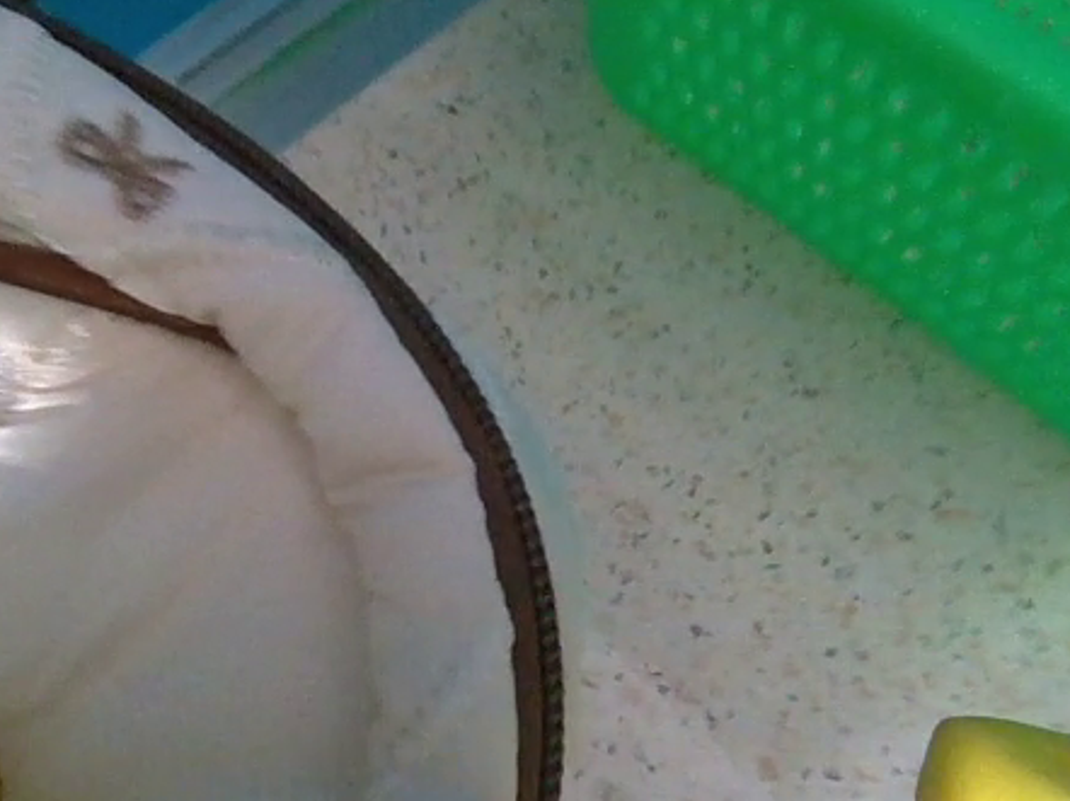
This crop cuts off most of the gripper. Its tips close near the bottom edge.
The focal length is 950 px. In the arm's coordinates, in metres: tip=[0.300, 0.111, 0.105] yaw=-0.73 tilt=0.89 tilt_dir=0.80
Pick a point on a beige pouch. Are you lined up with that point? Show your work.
Beige pouch: pixel (102, 644)
Spot straight below the gripper: (450, 768)
Gap right in the image ≈ -0.033 m
Gap up in the image ≈ 0.010 m
Image right, in the arm's axes = (cos(yaw), sin(yaw)) = (cos(-0.73), sin(-0.73)) = (0.745, -0.667)
Image up, in the arm's axes = (-sin(yaw), cos(yaw)) = (0.667, 0.745)
Move = gap right * image right + gap up * image up = -0.033 * (0.745, -0.667) + 0.010 * (0.667, 0.745) = (-0.018, 0.029) m
New position = tip + move = (0.300, 0.111) + (-0.018, 0.029) = (0.282, 0.140) m
Length of the move = sqrt((-0.018)^2 + 0.029^2) = 0.034 m
Lined up (within 0.02 m)? 0.034 >= 0.02, so no
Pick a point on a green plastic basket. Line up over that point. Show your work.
Green plastic basket: pixel (923, 134)
Spot straight below the gripper: (450, 768)
Gap right in the image ≈ 0.081 m
Gap up in the image ≈ 0.103 m
Image right, in the arm's axes = (cos(yaw), sin(yaw)) = (cos(-0.73), sin(-0.73)) = (0.745, -0.667)
Image up, in the arm's axes = (-sin(yaw), cos(yaw)) = (0.667, 0.745)
Move = gap right * image right + gap up * image up = 0.081 * (0.745, -0.667) + 0.103 * (0.667, 0.745) = (0.129, 0.023) m
New position = tip + move = (0.300, 0.111) + (0.129, 0.023) = (0.429, 0.134) m
Length of the move = sqrt(0.129^2 + 0.023^2) = 0.131 m
Lined up to begin with (within 0.02 m)? 0.131 >= 0.02, so no
